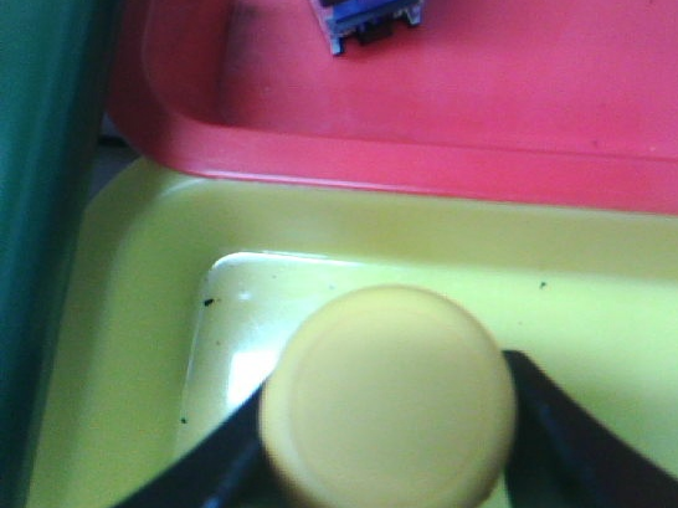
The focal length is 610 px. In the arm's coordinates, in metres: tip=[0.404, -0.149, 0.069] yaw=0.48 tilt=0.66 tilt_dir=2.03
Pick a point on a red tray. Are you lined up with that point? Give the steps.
Red tray: pixel (616, 80)
Where the gripper would land if lowered vertically: (408, 404)
Offset right in the image ≈ 0.066 m
Offset up in the image ≈ 0.096 m
Image right, in the arm's axes = (cos(yaw), sin(yaw)) = (cos(0.48), sin(0.48)) = (0.887, 0.462)
Image up, in the arm's axes = (-sin(yaw), cos(yaw)) = (-0.462, 0.887)
Move = offset right × image right + offset up × image up = 0.066 × (0.887, 0.462) + 0.096 × (-0.462, 0.887) = (0.014, 0.116) m
New position = tip + move = (0.404, -0.149) + (0.014, 0.116) = (0.418, -0.033) m
Distance to move = √(0.014² + 0.116²) = 0.117 m
Lined up (within 0.02 m)? 0.117 ≥ 0.02, so no
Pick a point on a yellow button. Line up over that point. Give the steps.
Yellow button: pixel (388, 415)
Where the gripper would land if lowered vertically: (408, 404)
Offset right in the image ≈ -0.004 m
Offset up in the image ≈ -0.003 m
Image right, in the arm's axes = (cos(yaw), sin(yaw)) = (cos(0.48), sin(0.48)) = (0.887, 0.462)
Image up, in the arm's axes = (-sin(yaw), cos(yaw)) = (-0.462, 0.887)
Move = offset right × image right + offset up × image up = -0.004 × (0.887, 0.462) + (-0.003) × (-0.462, 0.887) = (-0.002, -0.005) m
New position = tip + move = (0.404, -0.149) + (-0.002, -0.005) = (0.402, -0.154) m
Distance to move = √((-0.002)² + (-0.005)²) = 0.005 m
Lined up before the move (within 0.02 m)? 0.005 < 0.02, so yes
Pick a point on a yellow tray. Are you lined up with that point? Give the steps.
Yellow tray: pixel (658, 318)
Where the gripper would land if lowered vertically: (408, 404)
Offset right in the image ≈ 0.071 m
Offset up in the image ≈ 0.024 m
Image right, in the arm's axes = (cos(yaw), sin(yaw)) = (cos(0.48), sin(0.48)) = (0.887, 0.462)
Image up, in the arm's axes = (-sin(yaw), cos(yaw)) = (-0.462, 0.887)
Move = offset right × image right + offset up × image up = 0.071 × (0.887, 0.462) + 0.024 × (-0.462, 0.887) = (0.052, 0.054) m
New position = tip + move = (0.404, -0.149) + (0.052, 0.054) = (0.456, -0.095) m
Distance to move = √(0.052² + 0.054²) = 0.075 m
Lined up (within 0.02 m)? 0.075 ≥ 0.02, so no
